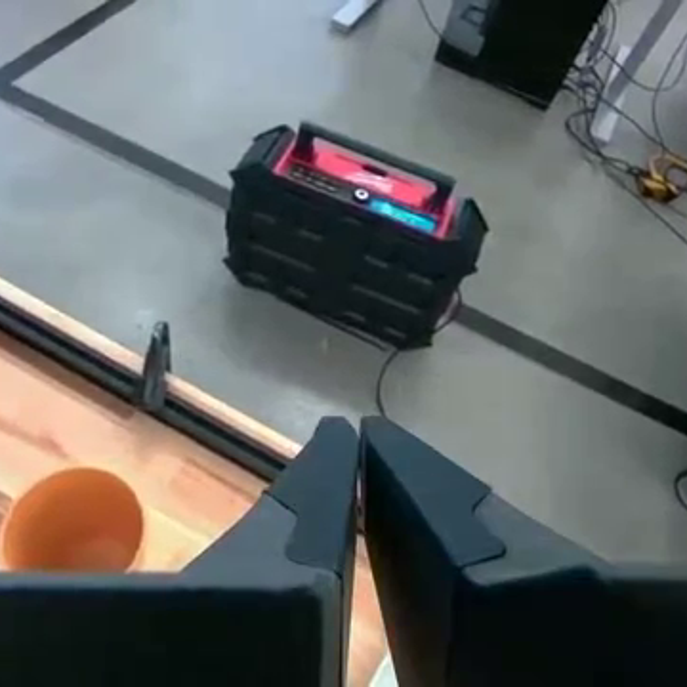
Query: Of right or left, which half of the picture lacks the orange cup?
Result: right
Query: Which side should I shove the orange cup from, left or right, so it slides out of the frame across the more distant side edge?
Result: left
